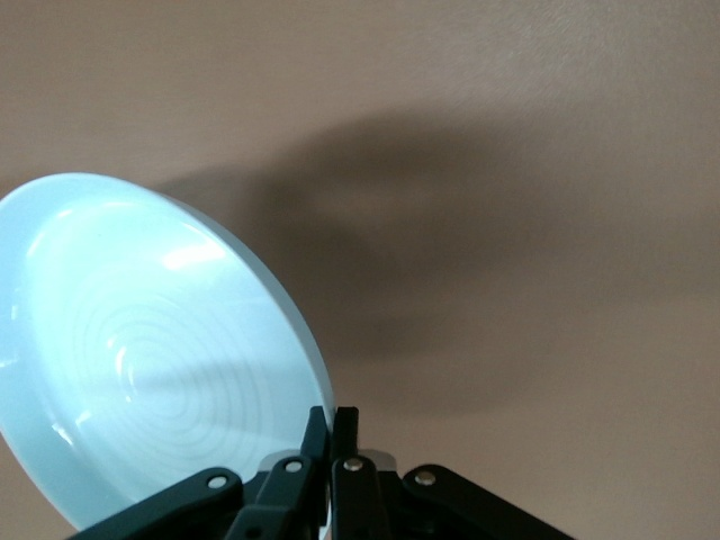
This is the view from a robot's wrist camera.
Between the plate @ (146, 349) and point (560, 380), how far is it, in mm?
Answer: About 220 mm, straight-line.
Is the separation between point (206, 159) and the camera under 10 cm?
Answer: no
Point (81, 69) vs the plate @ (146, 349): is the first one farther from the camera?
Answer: yes
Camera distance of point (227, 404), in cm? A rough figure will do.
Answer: Estimated at 18 cm.
